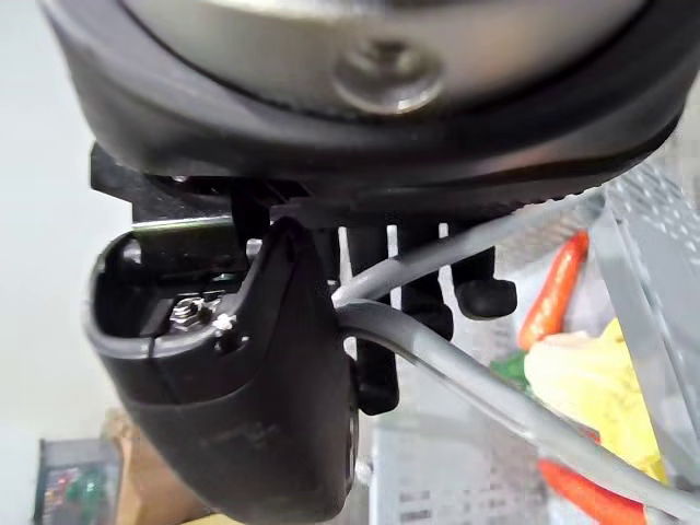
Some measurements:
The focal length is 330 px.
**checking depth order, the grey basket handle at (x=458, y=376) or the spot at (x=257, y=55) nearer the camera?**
The spot at (x=257, y=55).

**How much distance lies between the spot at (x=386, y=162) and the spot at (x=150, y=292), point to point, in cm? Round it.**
5 cm.

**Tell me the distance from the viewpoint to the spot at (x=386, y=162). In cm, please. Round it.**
5 cm.

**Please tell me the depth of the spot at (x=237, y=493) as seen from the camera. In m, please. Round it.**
0.07 m.

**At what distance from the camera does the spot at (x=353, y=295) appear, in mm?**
104 mm.

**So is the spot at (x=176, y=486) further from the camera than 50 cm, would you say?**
Yep.

